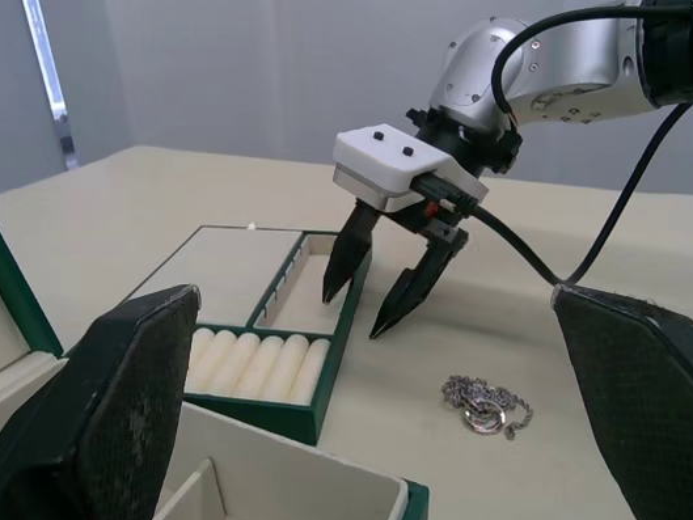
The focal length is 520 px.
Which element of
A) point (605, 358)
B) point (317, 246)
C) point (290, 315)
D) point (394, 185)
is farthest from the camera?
point (317, 246)

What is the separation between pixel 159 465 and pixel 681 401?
0.242 feet

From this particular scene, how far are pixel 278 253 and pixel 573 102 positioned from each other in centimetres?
23.0

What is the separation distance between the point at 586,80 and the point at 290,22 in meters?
0.79

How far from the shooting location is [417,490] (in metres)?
0.16

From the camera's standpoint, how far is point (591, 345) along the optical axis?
8.6 cm

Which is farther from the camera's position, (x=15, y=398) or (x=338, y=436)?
(x=338, y=436)

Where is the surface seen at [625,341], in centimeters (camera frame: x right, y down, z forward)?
(4.1, 1.2, 7.8)

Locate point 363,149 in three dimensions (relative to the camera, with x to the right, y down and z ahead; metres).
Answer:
(0.008, -0.055, 0.260)

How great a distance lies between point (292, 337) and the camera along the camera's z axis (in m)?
0.30

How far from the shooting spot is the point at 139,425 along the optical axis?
7.1cm

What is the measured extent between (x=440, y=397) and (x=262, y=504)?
11.8 cm

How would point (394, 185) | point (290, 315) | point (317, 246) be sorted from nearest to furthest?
point (394, 185) → point (290, 315) → point (317, 246)

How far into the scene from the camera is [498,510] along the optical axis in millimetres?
217

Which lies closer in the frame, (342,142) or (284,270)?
(342,142)

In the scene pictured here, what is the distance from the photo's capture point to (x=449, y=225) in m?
0.31

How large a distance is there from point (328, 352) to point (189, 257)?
0.548 ft

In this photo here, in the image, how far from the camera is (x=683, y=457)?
6.7 centimetres

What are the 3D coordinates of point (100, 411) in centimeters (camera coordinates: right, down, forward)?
(-2.9, 1.8, 6.0)

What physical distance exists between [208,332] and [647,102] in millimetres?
272

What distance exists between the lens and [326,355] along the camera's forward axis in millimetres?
290

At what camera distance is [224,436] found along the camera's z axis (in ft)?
0.63
